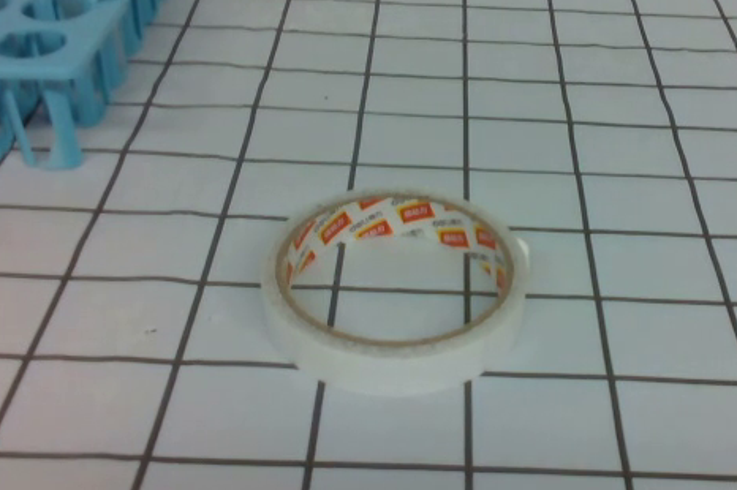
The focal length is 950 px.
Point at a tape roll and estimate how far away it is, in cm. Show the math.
Pixel: (381, 367)
Opposite edges: (263, 291), (525, 291)
Size in pixels = 525 - 263 = 262 px
Real size: about 9.2 cm
Depth = focal length * real size / size in pixels = 950 * 9.2 / 262 = 33.4 cm
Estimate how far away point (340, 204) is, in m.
0.38
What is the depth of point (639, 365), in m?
0.34
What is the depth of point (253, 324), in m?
0.34
